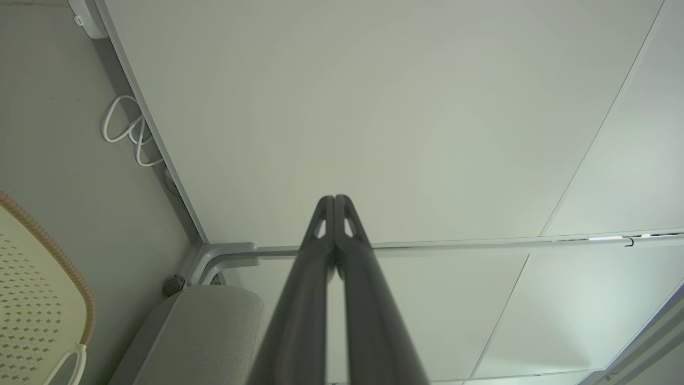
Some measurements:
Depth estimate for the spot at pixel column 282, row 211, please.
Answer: Estimated at 32.8in.
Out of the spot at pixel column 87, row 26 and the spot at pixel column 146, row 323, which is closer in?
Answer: The spot at pixel column 87, row 26, it seems.
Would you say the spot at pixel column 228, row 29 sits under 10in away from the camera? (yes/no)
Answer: no
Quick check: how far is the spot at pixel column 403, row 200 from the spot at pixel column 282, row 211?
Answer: Estimated: 15.1in.
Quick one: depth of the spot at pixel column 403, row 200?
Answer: Roughly 32.1in.
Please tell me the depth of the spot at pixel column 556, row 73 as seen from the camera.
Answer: Roughly 23.6in.
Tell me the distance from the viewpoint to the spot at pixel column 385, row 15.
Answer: It's roughly 21.2in from the lens.
